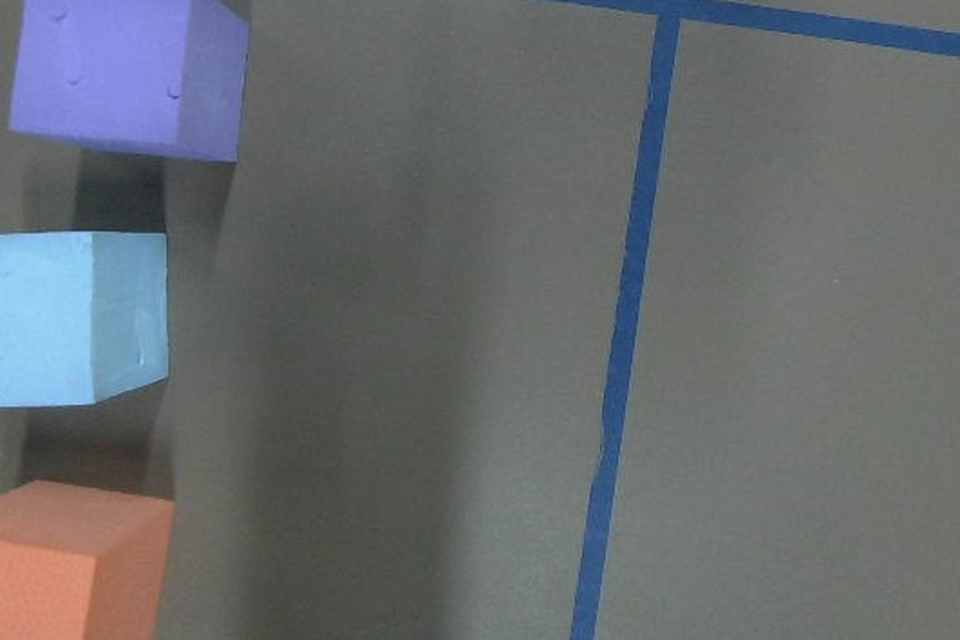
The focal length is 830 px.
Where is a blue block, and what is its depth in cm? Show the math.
Pixel: (62, 317)
Edges: (62, 232), (66, 405)
Span in the image = sqrt((66 - 62)^2 + (405 - 232)^2) = 173 px
True span ≈ 6.2 cm
Depth = focal length * true span / span in the image = 830 * 6.2 / 173 = 29.7 cm
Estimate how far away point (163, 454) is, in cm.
35.5
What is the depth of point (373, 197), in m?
0.36
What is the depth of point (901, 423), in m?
0.36
